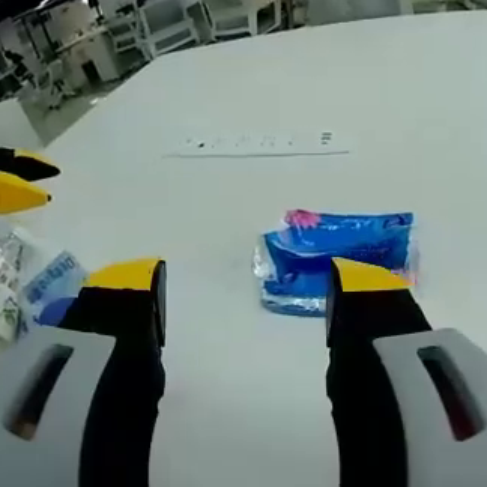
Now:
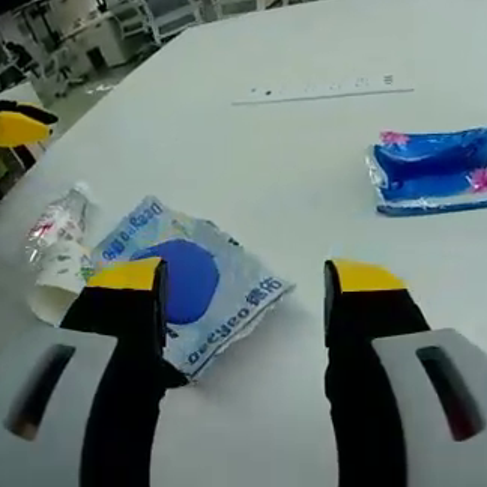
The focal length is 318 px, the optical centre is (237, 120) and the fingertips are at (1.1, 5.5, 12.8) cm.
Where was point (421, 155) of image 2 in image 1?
[318, 252]
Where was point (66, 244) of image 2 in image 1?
out of view
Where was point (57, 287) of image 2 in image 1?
out of view
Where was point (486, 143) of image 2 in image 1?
[401, 244]
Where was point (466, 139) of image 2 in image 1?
[384, 231]
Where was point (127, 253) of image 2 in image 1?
[44, 299]
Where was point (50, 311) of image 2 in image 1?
out of view
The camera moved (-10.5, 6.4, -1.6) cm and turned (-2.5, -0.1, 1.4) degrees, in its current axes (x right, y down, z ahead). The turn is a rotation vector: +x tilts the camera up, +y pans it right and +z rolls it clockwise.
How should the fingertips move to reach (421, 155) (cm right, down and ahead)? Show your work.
In image 1: (318, 252)
Lens distortion: too large to triangulate
Depth ≈ 26.4 cm
Right of the camera ≈ 17.4 cm
Down from the camera ≈ 3.3 cm
From the fingertips = (right, down, depth) − fingertips = (17.4, 3.3, 26.4) − (1.1, 5.5, 12.8) = (16.3, -2.2, 13.6) cm
Would the fingertips close on that exact spot? no
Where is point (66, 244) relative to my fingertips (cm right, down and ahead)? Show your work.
In image 1: out of view, so can't triangulate
Depth ≈ 28.5 cm
Right of the camera ≈ -18.3 cm
Down from the camera ≈ 13.3 cm
From the fingertips = (right, down, depth) − fingertips = (-18.3, 13.3, 28.5) − (1.1, 5.5, 12.8) = (-19.4, 7.8, 15.7) cm
Would the fingertips close on that exact spot? no
